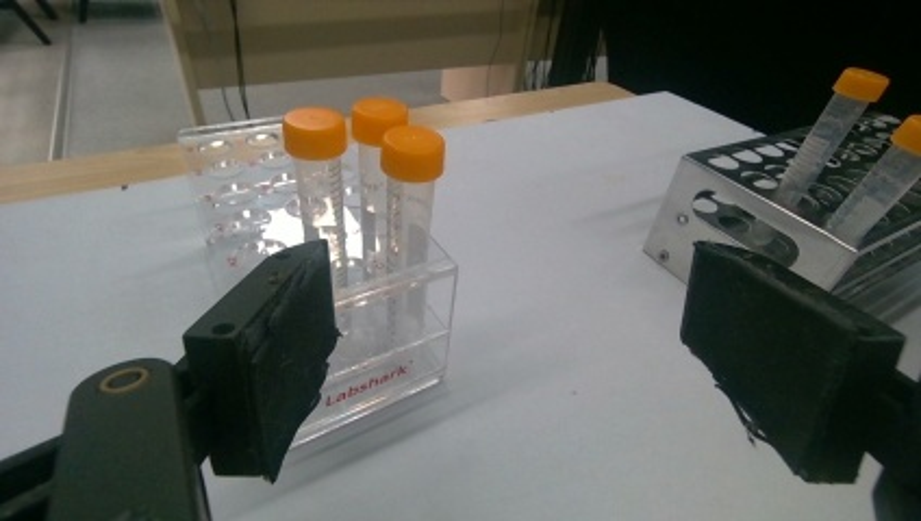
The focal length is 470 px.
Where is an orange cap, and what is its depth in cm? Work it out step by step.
Position in the image: (316, 135)
Opposite edges: (283, 133), (346, 133)
Size in the image = 346 - 283 = 63 px
True size ~ 2.0 cm
Depth = focal length * true size / size in the image = 470 * 2.0 / 63 = 14.9 cm
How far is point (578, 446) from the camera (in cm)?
20.4
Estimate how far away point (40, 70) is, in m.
2.206
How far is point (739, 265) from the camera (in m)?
0.084
